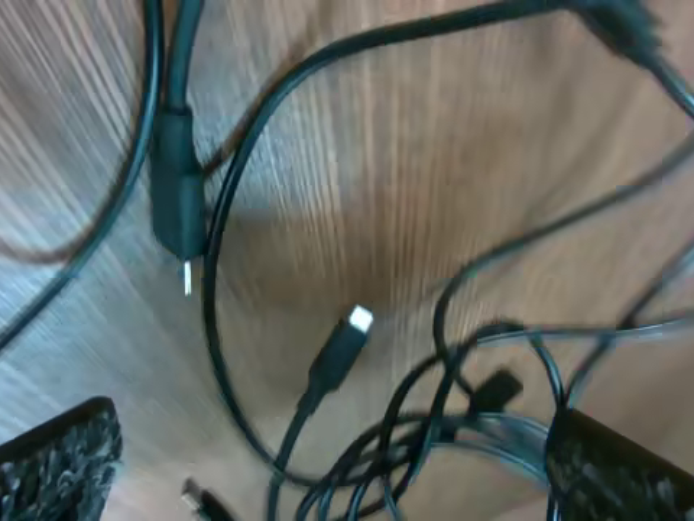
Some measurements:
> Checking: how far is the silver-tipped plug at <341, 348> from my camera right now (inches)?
7.8 inches
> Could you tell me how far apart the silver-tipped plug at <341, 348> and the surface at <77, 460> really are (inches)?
5.0 inches
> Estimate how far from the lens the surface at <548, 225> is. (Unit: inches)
7.6 inches
